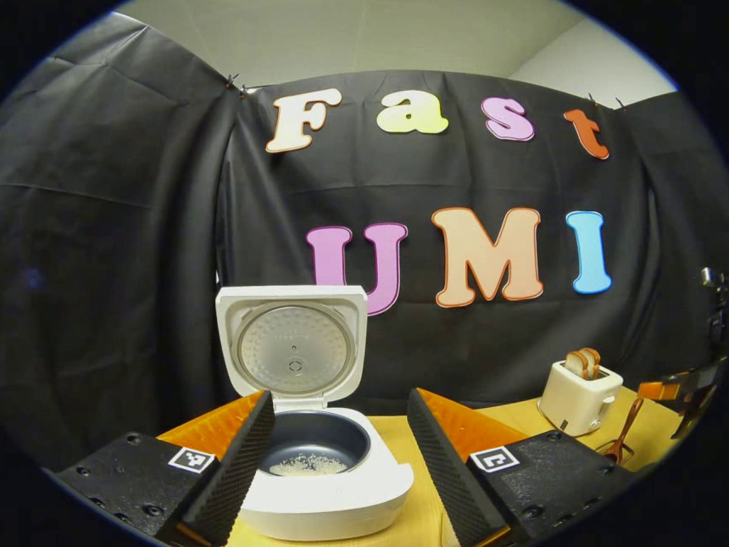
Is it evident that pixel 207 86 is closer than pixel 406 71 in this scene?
Yes

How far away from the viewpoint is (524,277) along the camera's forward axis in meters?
0.76

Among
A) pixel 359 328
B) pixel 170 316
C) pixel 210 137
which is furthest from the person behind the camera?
pixel 210 137

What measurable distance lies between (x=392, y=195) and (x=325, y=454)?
78.3cm

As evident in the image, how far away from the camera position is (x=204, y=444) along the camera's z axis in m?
0.07

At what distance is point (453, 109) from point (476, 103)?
4.54 inches

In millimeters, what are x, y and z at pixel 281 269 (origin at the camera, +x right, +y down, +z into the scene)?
(-268, -16, 851)

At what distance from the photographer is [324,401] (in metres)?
0.43

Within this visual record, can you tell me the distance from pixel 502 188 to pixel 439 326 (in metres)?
0.55

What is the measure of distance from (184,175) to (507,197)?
101.5 centimetres

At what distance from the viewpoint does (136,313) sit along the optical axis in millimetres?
443

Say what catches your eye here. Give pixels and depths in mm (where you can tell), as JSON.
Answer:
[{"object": "table", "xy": [394, 541]}, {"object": "dark inner pot", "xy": [314, 443], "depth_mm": 399}]

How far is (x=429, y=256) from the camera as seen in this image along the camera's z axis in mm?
785

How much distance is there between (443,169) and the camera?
31.04 inches

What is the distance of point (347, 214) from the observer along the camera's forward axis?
83.6 cm

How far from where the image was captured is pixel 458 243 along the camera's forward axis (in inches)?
30.13

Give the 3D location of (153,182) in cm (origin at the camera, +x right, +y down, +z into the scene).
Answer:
(-52.9, -26.4, 49.4)

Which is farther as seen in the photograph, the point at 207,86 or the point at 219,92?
the point at 219,92
